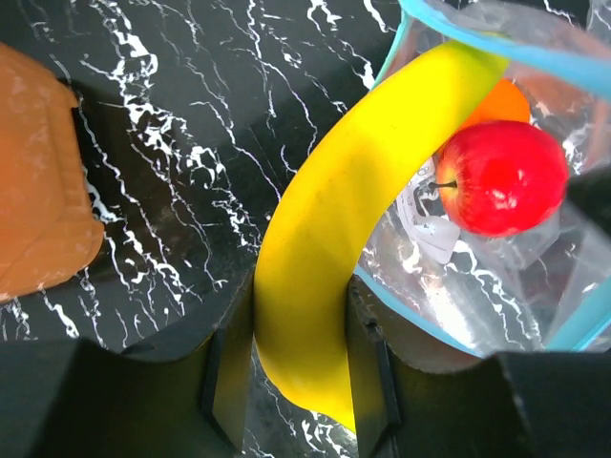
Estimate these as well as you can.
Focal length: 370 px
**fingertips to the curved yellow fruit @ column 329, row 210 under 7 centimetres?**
yes

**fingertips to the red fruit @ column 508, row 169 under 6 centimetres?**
no

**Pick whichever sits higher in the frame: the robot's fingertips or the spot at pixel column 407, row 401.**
the robot's fingertips

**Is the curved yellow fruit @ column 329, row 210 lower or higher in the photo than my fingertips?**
higher

